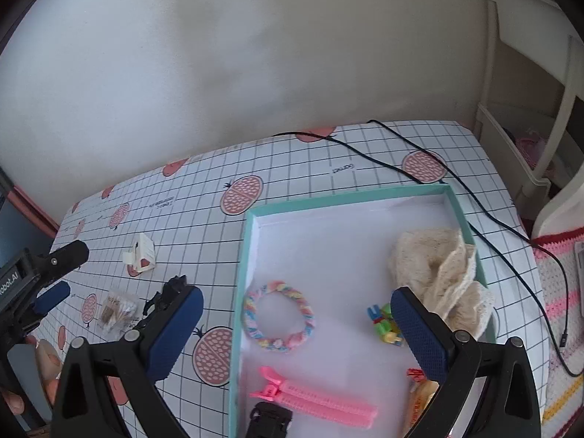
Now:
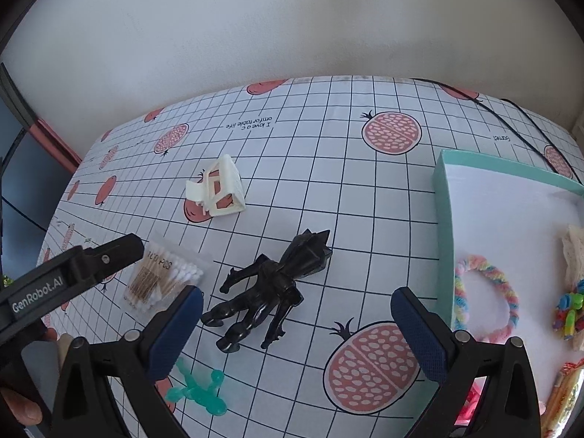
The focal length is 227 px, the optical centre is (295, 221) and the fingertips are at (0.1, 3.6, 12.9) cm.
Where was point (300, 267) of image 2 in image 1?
[170, 297]
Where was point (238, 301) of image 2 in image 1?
[148, 318]
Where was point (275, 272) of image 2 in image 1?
[158, 300]
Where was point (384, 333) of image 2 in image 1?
[220, 334]
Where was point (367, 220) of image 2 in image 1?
[213, 265]
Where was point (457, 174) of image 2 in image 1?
[273, 220]
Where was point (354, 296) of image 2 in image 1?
[204, 312]
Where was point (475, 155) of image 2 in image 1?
[291, 200]
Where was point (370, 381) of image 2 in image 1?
[215, 364]
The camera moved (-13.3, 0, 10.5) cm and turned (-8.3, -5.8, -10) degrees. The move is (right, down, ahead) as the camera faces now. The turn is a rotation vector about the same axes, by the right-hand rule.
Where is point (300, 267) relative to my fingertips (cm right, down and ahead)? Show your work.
In image 1: (170, 297)
Lens distortion: too large to triangulate
Depth by eye ≈ 14.1 cm
Right of the camera = (x - centre x) · depth / focal length = (300 - 295) · 14.1 / 227 = 0.3 cm
Down from the camera = (y - centre y) · depth / focal length = (267 - 221) · 14.1 / 227 = 2.9 cm
Offset = (right, down, depth) - fingertips = (0.3, 2.9, 14.1) - (0.1, 3.6, 12.9) = (0.2, -0.7, 1.2) cm
Between the fingers? maybe
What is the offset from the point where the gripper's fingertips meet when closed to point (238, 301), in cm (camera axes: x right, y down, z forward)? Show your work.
In image 1: (148, 318)
Lens distortion: too large to triangulate
Depth by eye ≈ 14.3 cm
Right of the camera ≈ -3.8 cm
Down from the camera ≈ 5.4 cm
Offset = (right, down, depth) - fingertips = (-3.8, 5.4, 14.3) - (0.1, 3.6, 12.9) = (-3.9, 1.8, 1.4) cm
Between the fingers? no
